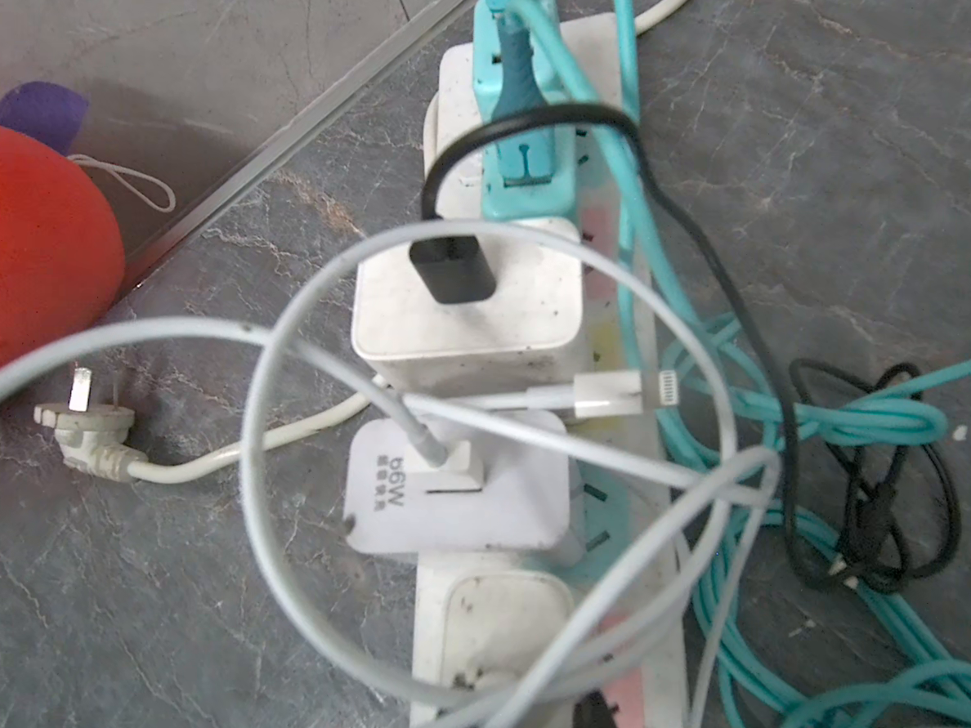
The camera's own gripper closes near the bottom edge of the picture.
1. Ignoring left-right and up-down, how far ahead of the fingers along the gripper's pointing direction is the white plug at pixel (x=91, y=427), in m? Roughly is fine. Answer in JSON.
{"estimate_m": 0.13}
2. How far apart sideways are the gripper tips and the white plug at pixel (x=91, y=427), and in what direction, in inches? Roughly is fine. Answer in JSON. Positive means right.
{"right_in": -7}
